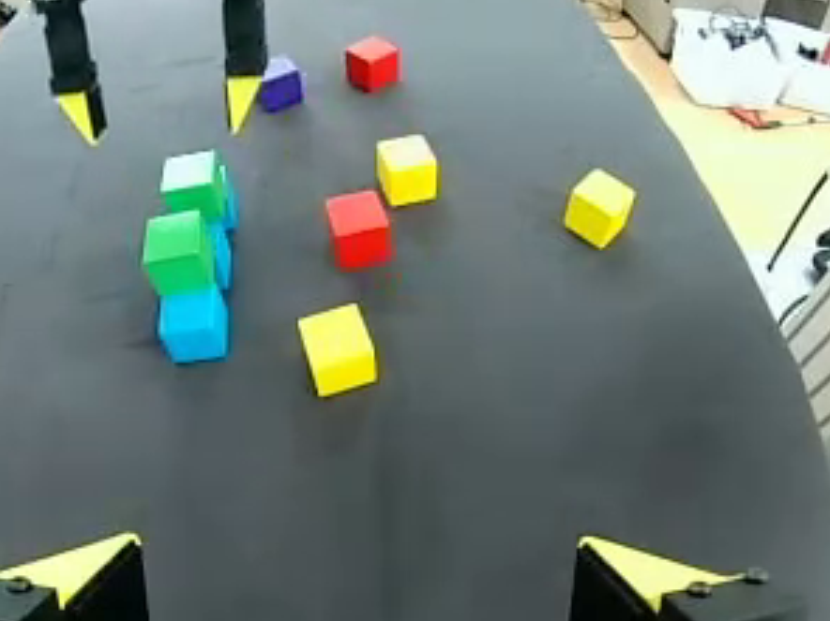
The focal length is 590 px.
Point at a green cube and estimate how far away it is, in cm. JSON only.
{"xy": [175, 245], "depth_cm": 28.8}
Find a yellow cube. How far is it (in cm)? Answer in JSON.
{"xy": [339, 347], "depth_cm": 28.5}
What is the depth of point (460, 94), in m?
0.435
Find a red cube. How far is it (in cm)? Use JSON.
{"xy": [358, 217], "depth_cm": 32.8}
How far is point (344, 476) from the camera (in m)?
0.279
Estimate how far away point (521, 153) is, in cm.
39.5
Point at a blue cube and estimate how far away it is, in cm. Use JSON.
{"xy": [195, 318], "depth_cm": 29.9}
